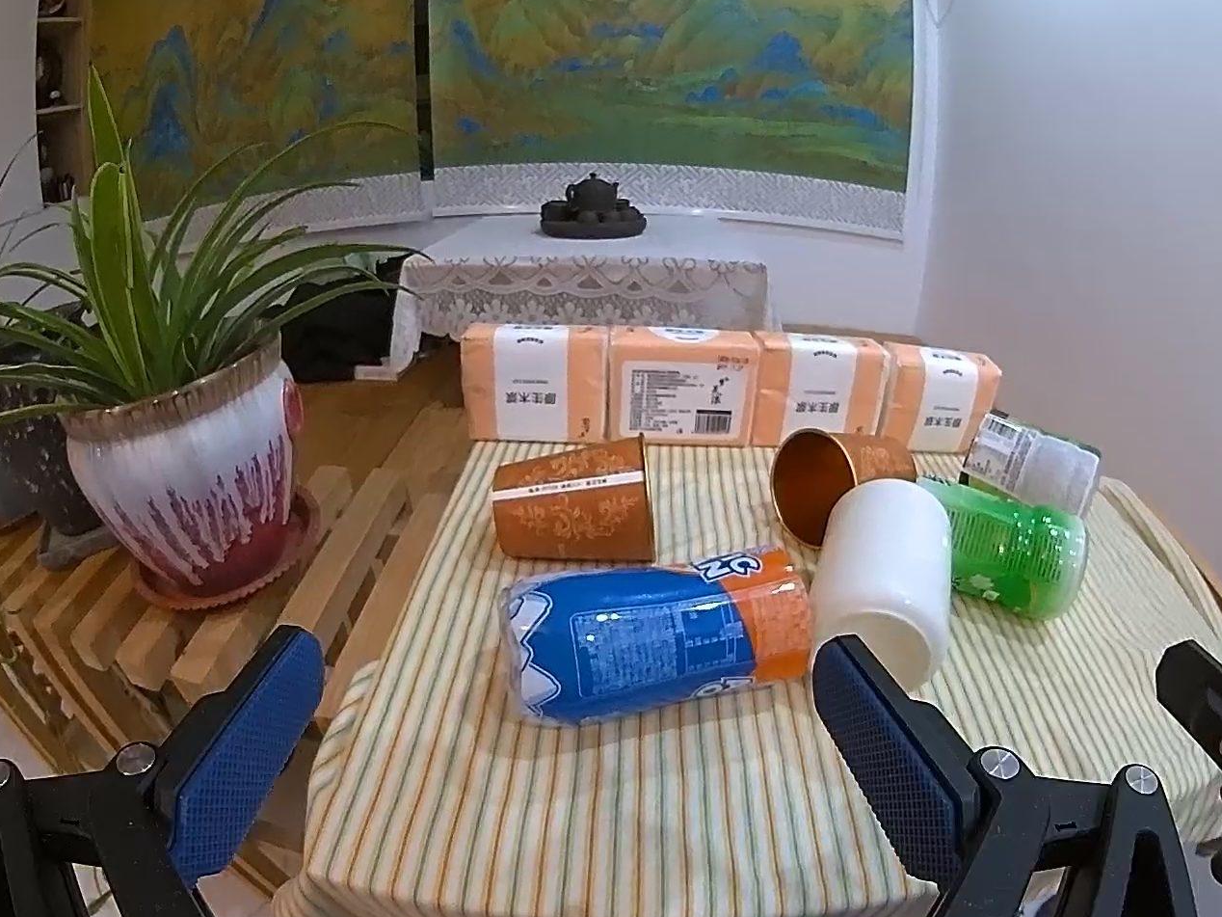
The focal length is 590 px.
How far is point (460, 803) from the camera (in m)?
0.21
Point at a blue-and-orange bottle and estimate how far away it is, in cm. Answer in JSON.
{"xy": [654, 630], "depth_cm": 22.0}
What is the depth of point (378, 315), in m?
1.32
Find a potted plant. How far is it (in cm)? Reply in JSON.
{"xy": [182, 475], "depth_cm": 26.3}
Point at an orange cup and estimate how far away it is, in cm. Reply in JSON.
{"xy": [574, 497], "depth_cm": 31.0}
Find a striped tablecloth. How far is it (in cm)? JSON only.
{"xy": [616, 842], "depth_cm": 19.4}
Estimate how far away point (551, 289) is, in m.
1.10
